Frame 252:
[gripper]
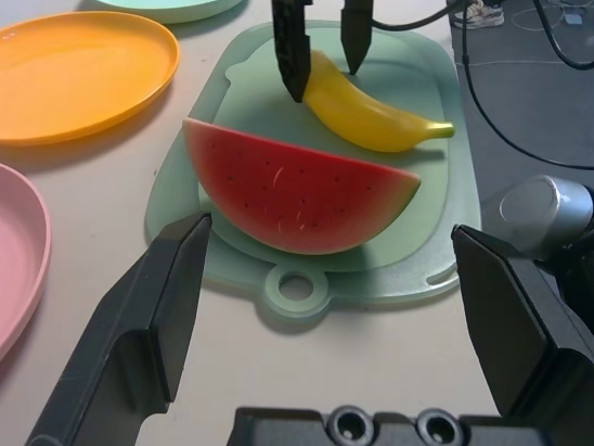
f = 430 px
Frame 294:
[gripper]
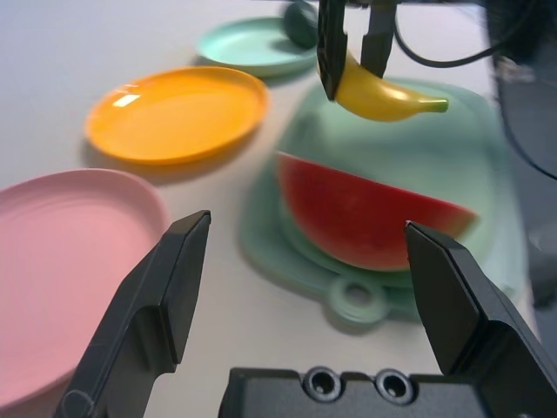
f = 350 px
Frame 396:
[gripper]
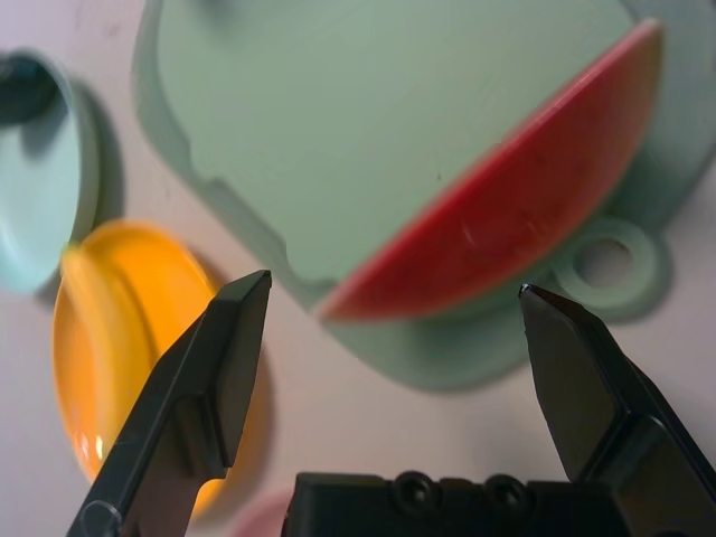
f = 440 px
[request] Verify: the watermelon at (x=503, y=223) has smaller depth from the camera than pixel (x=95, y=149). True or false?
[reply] True.
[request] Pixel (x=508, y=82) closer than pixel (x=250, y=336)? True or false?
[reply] False.
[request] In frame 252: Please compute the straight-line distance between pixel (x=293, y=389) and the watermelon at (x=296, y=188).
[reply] Roughly 3.7 in in a straight line.
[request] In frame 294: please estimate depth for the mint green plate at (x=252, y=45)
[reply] Depth: 21.2 in.
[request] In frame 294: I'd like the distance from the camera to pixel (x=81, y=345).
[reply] About 8.5 in from the camera.
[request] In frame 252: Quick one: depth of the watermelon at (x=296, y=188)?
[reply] About 8.3 in.
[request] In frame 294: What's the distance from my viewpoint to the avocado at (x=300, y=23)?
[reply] I'd say 20.2 in.
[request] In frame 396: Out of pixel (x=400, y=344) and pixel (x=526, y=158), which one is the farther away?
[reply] Farther: pixel (x=400, y=344)
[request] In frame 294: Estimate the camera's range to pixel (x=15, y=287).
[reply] About 10.0 in from the camera.
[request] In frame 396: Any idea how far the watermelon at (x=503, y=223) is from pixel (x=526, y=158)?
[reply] Around 0.9 in.
